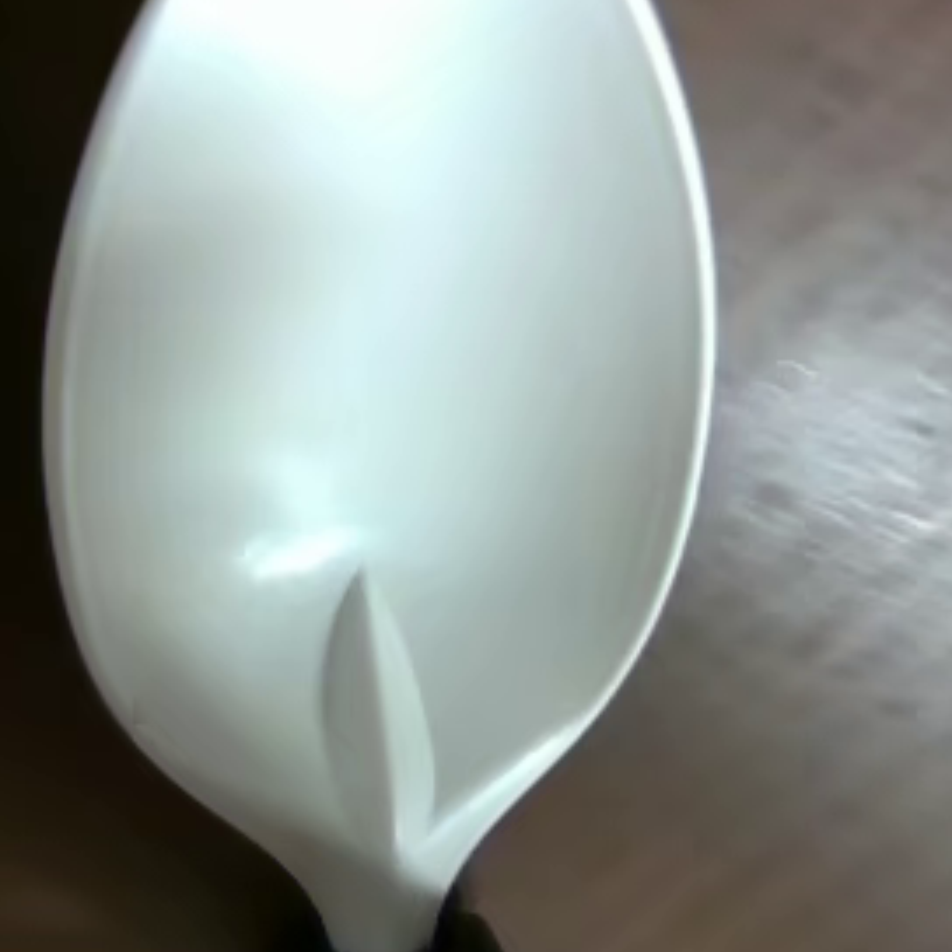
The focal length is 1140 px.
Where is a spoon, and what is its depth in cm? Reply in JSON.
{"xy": [383, 341], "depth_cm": 7.0}
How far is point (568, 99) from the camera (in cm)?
6.5
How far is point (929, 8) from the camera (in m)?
0.067
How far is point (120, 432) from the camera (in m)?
0.070
